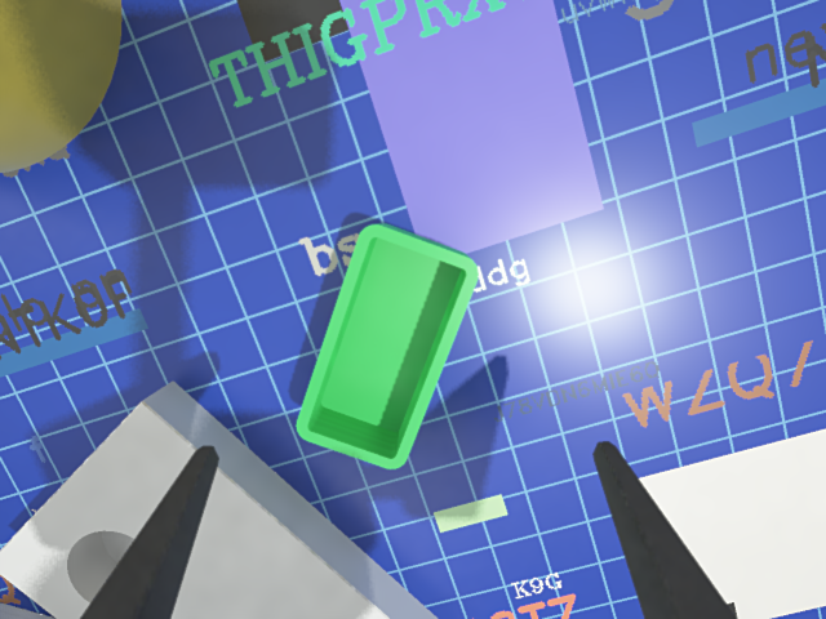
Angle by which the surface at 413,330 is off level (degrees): 0°
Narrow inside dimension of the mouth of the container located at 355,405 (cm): 2.8 centimetres
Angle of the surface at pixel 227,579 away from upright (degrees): 90°
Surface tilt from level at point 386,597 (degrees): 90°
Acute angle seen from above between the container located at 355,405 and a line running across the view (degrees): 70°
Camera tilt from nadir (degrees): 12°
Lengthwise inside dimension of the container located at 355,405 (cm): 6.0 centimetres
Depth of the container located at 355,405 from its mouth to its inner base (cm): 1.7 centimetres
